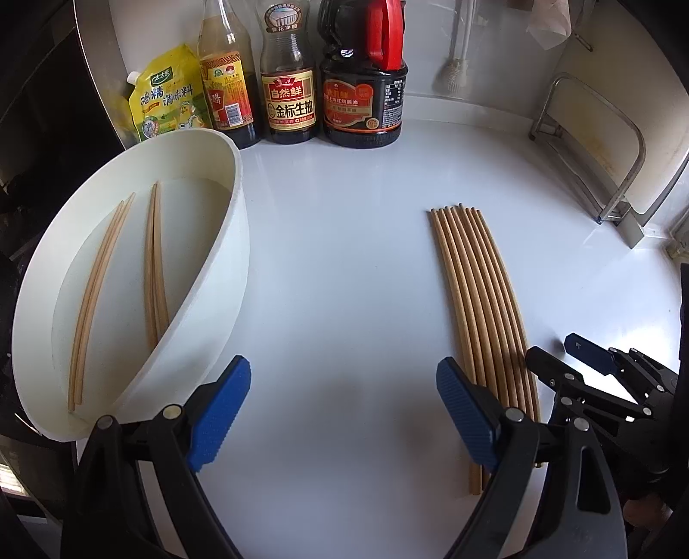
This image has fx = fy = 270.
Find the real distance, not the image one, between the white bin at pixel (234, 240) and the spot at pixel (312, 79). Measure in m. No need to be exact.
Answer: About 0.24 m apart.
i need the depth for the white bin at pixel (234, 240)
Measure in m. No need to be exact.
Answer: About 0.13 m.
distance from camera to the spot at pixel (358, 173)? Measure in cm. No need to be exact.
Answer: I'd say 26 cm.
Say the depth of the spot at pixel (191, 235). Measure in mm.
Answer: Around 194 mm.
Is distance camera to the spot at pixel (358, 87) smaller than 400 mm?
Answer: yep
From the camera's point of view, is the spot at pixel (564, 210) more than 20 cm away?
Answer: yep
